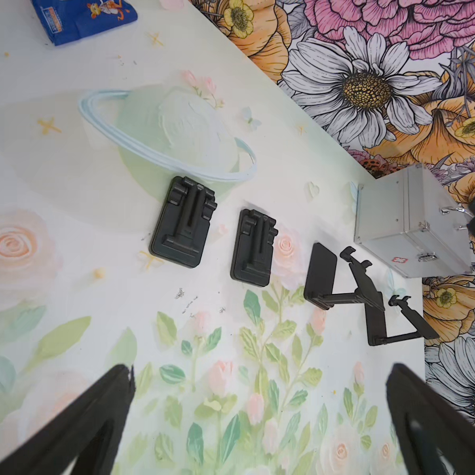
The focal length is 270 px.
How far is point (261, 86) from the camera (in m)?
0.55
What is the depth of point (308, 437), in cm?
45.1
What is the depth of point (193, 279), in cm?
38.3
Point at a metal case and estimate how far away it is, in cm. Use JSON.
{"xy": [417, 236], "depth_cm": 55.9}
